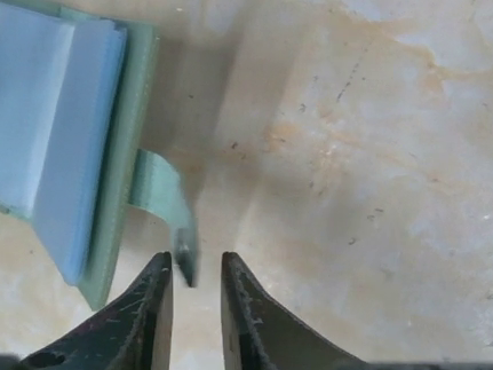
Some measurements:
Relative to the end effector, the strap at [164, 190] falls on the left.
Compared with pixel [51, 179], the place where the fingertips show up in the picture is lower.
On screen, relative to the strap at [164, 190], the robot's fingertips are lower.
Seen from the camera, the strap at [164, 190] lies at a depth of 0.18 meters.
